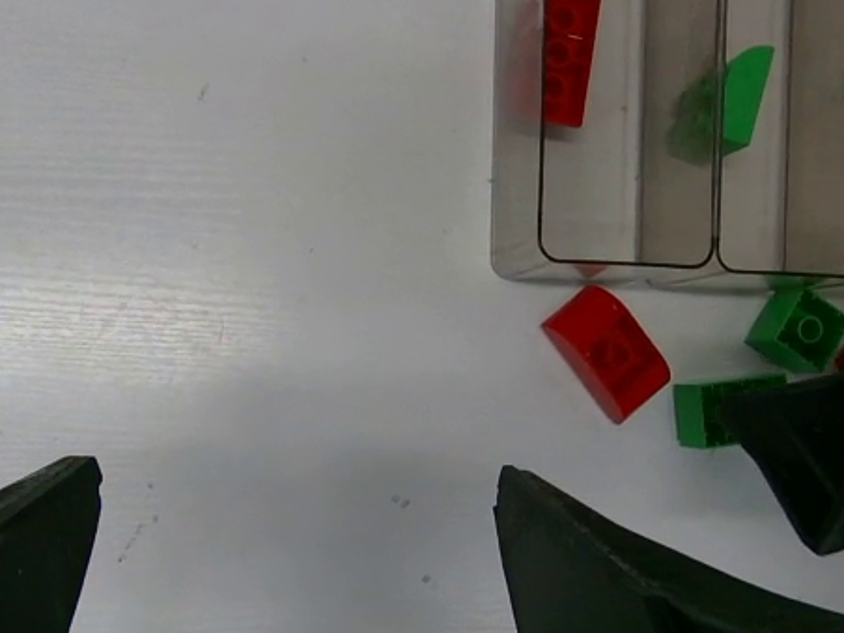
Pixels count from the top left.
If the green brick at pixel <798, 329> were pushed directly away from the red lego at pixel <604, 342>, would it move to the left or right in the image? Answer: right
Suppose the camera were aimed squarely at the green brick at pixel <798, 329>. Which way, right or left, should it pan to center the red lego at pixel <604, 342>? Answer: left
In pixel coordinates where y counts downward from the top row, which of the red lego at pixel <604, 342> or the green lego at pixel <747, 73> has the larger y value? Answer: the red lego
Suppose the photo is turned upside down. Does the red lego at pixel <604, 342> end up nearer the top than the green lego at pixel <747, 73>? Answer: yes
